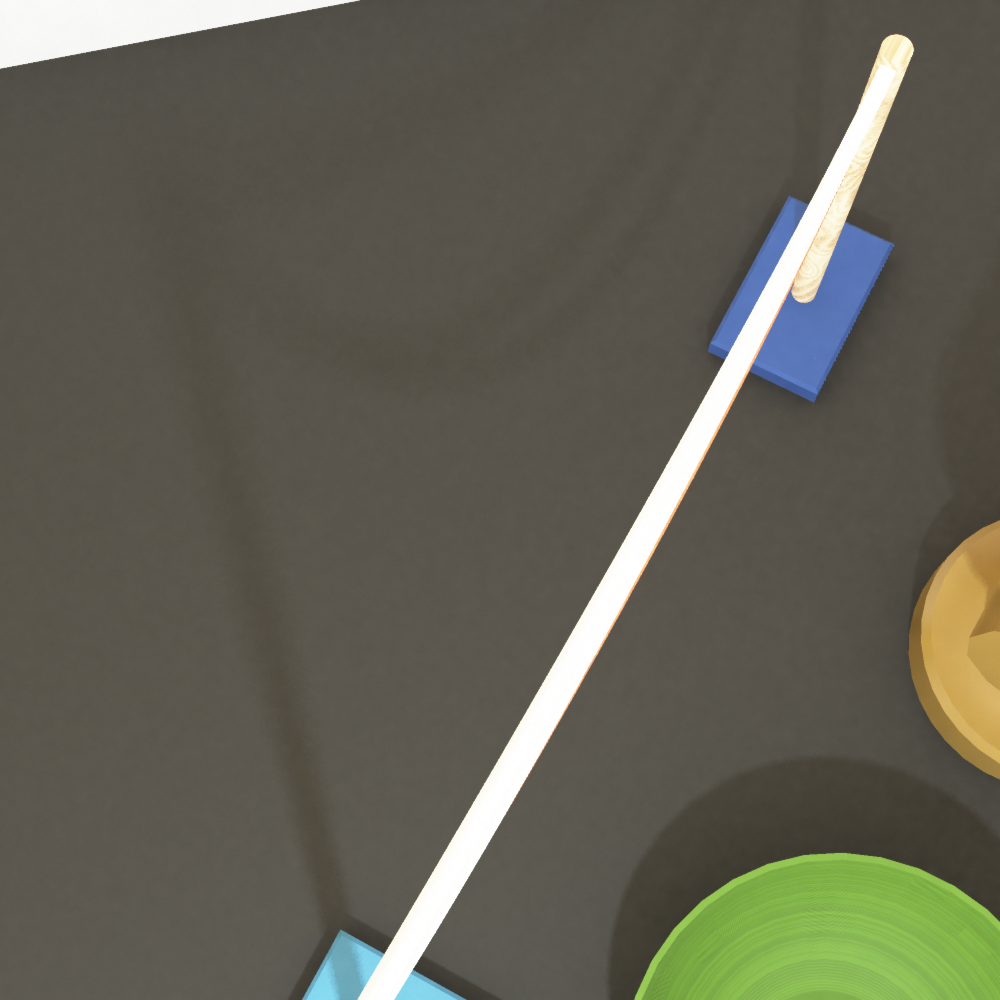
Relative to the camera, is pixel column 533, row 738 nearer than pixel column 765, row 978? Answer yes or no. Yes.
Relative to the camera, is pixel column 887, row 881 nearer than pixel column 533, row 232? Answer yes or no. Yes.
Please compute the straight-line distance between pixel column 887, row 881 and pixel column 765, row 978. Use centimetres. About 7.6 cm.
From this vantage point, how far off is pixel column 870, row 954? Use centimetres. About 79.5 cm.
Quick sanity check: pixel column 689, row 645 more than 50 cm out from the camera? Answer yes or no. Yes.
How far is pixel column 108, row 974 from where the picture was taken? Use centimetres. About 80.5 cm.
